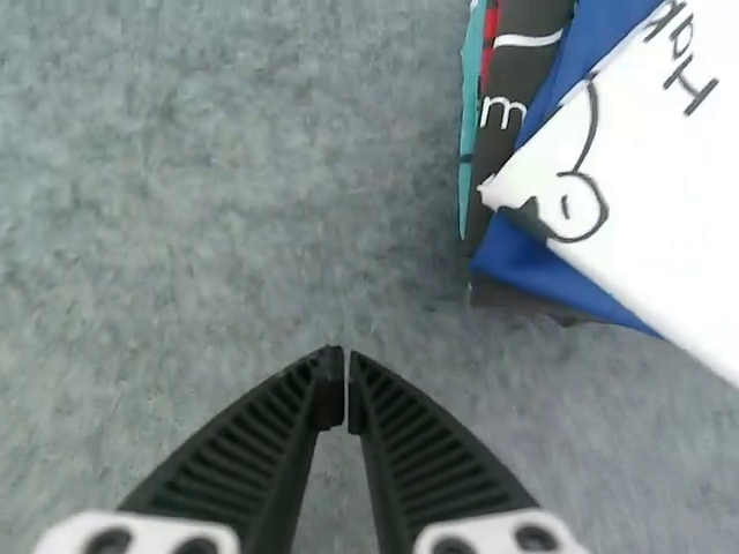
What distance is point (x=233, y=507) from the camera at (inches)?
Answer:
3.2 inches.
depth from camera for point (x=196, y=52)
I need it in inches.
Answer:
9.6 inches.
Verify: point (x=465, y=189) has smaller depth from the camera than point (x=562, y=102).
Answer:
No.
